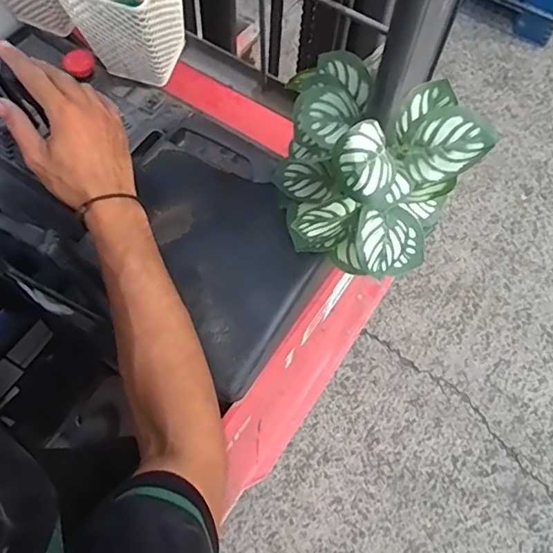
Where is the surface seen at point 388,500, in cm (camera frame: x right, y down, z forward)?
(37.3, 74.8, 178.2)

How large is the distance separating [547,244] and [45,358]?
2011mm

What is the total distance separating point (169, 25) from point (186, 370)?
45.9cm

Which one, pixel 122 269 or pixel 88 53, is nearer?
pixel 122 269

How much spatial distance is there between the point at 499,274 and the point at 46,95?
2.064m

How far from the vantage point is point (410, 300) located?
2.130 m

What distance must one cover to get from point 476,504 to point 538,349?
0.642m

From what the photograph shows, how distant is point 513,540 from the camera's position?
1731mm

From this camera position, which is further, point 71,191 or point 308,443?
point 308,443

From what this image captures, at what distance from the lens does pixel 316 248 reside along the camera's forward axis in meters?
0.569

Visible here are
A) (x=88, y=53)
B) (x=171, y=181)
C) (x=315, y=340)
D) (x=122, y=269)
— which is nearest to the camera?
(x=122, y=269)

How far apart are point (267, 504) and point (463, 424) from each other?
0.749m

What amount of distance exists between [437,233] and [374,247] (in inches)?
72.94

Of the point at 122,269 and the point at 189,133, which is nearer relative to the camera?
the point at 122,269

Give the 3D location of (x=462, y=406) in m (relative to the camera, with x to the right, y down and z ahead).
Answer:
(0.673, 0.470, 1.932)

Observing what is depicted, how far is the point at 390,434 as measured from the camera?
187.3cm

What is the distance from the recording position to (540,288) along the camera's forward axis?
216.9 cm

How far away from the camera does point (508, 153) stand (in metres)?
2.490

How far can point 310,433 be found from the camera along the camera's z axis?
6.149 feet

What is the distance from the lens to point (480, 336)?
2.066 m

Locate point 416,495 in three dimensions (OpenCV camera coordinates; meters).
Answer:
(0.469, 0.736, 1.786)

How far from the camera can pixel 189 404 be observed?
1.448ft

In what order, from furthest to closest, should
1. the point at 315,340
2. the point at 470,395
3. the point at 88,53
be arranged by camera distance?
1. the point at 470,395
2. the point at 315,340
3. the point at 88,53
